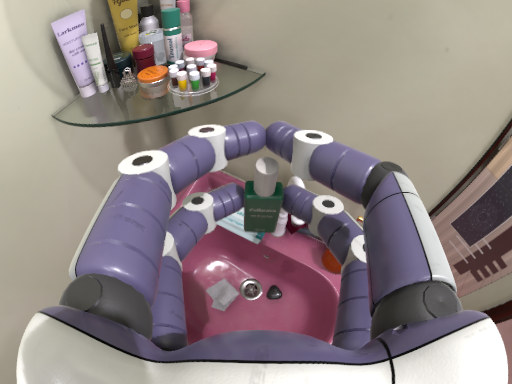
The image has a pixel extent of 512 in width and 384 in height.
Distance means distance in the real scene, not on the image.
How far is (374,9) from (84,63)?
39.5 centimetres

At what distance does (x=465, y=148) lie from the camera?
10.13 inches

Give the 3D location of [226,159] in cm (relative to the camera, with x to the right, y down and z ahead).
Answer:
(-2.0, -2.3, 16.4)

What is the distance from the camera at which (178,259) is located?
0.154 metres

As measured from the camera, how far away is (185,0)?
27.9 cm

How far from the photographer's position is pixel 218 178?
1.975ft

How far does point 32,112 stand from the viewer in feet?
0.748

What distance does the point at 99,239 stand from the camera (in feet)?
0.213

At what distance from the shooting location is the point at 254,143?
167mm

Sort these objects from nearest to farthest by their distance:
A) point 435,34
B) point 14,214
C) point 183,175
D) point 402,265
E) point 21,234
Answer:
point 402,265 < point 183,175 < point 435,34 < point 14,214 < point 21,234

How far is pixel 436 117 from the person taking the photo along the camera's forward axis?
257 mm

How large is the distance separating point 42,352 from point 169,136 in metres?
0.624

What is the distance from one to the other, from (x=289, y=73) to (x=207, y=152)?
25.6 centimetres

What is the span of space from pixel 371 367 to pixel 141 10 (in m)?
0.492

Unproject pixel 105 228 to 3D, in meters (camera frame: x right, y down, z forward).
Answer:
(-0.051, 0.012, 0.069)

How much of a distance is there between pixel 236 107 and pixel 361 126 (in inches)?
8.92

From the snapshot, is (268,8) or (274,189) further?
(268,8)

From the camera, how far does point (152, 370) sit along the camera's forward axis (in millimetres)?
36

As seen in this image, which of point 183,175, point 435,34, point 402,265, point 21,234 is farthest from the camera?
point 21,234

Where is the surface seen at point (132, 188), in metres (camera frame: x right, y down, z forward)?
(-0.051, -0.001, 0.090)

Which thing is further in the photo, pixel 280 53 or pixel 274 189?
pixel 280 53

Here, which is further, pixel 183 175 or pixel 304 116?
pixel 304 116

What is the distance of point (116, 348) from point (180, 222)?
0.130 metres
